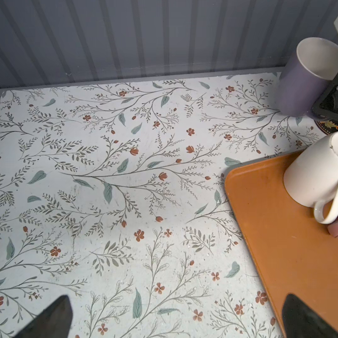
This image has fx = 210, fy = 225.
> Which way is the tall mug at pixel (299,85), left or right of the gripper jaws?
right
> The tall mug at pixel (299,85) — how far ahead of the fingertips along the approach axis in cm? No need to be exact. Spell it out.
thirty-one centimetres
